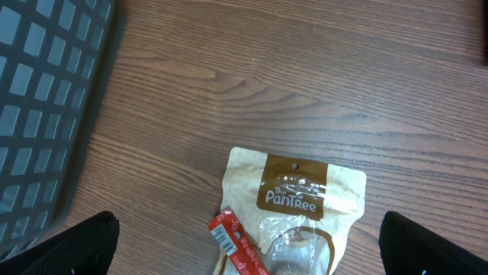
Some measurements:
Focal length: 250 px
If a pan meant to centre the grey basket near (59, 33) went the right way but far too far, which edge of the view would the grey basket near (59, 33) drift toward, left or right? right
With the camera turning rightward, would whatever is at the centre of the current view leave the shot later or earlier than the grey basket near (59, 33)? later
